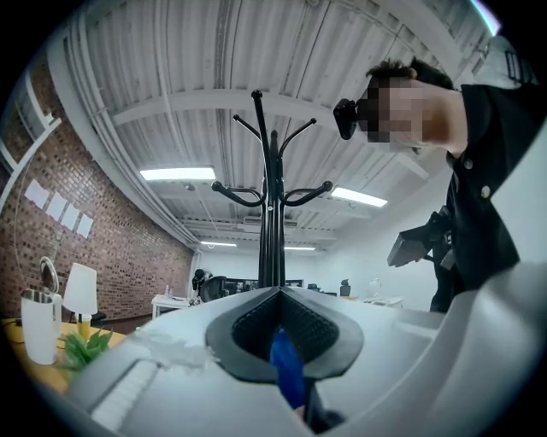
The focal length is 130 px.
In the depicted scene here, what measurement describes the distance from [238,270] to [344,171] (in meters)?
4.81

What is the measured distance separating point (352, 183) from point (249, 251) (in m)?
4.37

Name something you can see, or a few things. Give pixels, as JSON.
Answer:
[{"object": "thin blue strip", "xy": [288, 375]}]

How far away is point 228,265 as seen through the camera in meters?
4.81

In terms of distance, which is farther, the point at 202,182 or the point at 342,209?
the point at 342,209

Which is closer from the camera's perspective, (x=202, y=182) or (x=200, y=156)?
(x=200, y=156)

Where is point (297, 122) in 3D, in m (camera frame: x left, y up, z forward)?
(-0.230, 1.325, 1.447)

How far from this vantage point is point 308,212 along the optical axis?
11.500 feet

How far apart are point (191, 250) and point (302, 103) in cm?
601.3

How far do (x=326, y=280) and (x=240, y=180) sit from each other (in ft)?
15.23

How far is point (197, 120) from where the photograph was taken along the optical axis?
129.2 centimetres

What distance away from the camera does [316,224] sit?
4198mm

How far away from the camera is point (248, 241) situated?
17.316 feet

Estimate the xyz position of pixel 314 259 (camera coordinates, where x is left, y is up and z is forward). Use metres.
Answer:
(-1.485, -1.645, 5.328)

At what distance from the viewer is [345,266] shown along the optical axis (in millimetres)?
3827

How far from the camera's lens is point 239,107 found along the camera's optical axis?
3.425 feet

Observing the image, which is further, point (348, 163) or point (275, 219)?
point (348, 163)

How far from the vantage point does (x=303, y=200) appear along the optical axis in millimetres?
255
